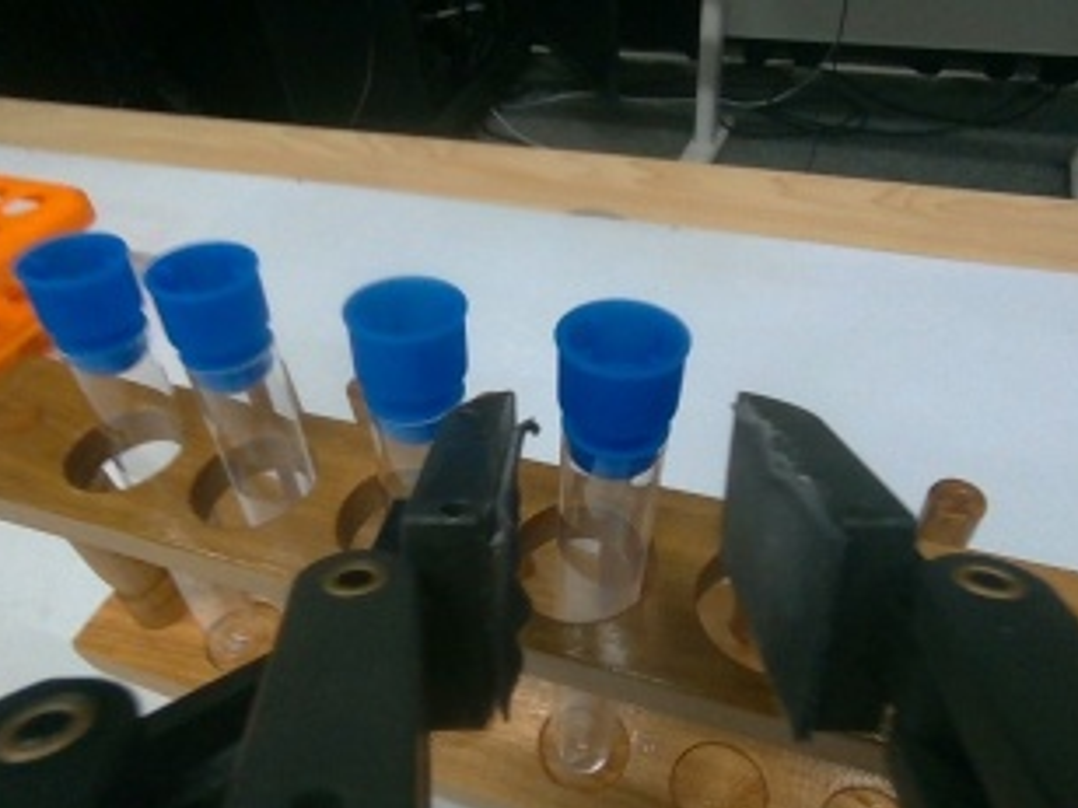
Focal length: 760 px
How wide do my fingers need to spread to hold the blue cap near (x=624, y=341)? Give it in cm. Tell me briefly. The breadth of the blue cap near (x=624, y=341) is about 1.5 centimeters.
